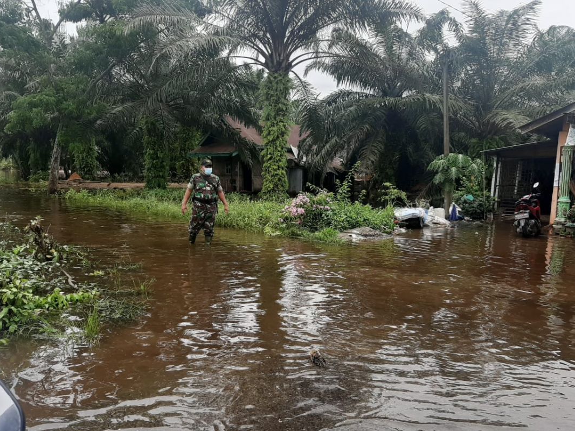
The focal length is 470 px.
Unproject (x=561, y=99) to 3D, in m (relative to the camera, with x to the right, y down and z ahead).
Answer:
(12.02, -5.10, 20.33)

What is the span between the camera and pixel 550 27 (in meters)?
21.1

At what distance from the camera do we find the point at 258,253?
28.2 ft

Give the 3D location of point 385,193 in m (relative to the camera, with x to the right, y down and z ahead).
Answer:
(4.37, -0.97, 20.74)

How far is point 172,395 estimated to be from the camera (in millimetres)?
3191

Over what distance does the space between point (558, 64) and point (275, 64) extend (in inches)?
485

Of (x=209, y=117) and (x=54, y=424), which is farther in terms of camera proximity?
(x=209, y=117)

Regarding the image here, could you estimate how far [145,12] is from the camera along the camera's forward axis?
15146 millimetres

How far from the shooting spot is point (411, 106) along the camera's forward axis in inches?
745

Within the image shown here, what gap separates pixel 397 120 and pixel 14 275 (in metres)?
18.8

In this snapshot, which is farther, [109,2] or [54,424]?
[109,2]

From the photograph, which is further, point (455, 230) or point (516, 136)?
point (516, 136)

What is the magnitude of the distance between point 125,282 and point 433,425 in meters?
4.52

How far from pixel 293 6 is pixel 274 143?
464 cm

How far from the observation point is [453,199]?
17.9m

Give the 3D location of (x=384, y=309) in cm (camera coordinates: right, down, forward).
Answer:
(110, 106, 527)

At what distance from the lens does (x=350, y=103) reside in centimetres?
2043

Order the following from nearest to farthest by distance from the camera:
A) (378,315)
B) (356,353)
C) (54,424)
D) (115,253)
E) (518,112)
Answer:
(54,424) → (356,353) → (378,315) → (115,253) → (518,112)

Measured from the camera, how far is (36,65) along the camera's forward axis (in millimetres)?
22883

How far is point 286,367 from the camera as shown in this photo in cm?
367

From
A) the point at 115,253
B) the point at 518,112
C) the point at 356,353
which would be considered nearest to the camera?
the point at 356,353

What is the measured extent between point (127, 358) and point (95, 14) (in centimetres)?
2384

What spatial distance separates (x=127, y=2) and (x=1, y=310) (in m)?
19.5
